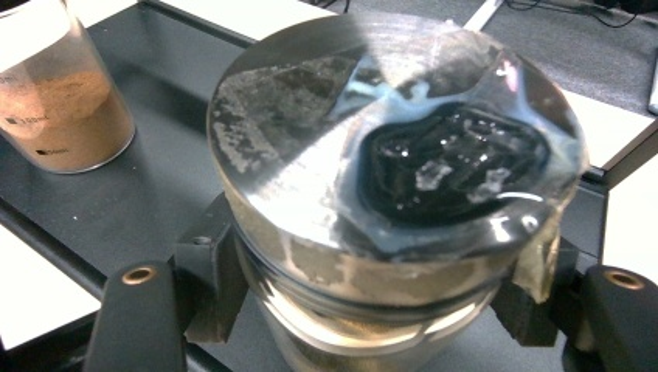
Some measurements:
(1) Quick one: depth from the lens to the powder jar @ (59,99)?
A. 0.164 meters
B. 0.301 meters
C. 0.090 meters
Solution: A
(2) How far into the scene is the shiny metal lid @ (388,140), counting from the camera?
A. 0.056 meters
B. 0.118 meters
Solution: A
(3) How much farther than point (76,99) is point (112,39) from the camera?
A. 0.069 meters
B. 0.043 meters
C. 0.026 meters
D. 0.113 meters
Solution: D
